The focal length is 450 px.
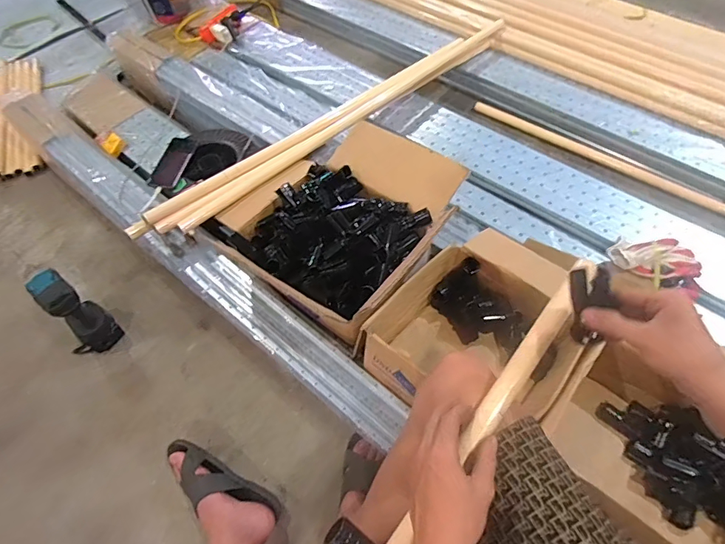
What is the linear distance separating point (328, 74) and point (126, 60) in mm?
645

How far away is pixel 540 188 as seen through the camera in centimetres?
114.7

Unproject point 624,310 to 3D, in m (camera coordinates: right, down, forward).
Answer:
(0.261, 0.038, 0.447)

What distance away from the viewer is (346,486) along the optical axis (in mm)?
873

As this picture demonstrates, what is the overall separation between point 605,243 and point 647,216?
0.421 feet

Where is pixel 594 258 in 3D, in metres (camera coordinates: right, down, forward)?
(0.538, -0.032, 1.039)

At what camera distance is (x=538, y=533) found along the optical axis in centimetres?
43.4

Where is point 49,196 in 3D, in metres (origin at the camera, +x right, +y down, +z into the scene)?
(-0.926, -0.222, 1.325)

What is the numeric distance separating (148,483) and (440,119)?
1.18 metres

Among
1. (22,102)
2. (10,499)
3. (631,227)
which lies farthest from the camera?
(22,102)

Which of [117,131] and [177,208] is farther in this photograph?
[117,131]

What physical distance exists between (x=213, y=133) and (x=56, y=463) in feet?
2.75

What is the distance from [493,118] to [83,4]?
174.6 cm

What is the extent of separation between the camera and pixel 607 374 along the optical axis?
0.86 meters

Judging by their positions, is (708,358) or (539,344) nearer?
(708,358)

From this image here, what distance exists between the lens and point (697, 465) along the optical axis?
2.397 feet

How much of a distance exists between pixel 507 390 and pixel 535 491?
10.3 cm

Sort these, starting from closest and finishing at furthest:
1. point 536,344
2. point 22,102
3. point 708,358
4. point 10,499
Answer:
point 708,358, point 536,344, point 10,499, point 22,102

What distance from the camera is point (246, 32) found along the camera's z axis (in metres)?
1.57

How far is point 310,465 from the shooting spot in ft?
2.95

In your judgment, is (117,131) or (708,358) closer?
(708,358)

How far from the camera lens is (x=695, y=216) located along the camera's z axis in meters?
1.21

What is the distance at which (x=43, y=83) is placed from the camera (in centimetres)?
164.4
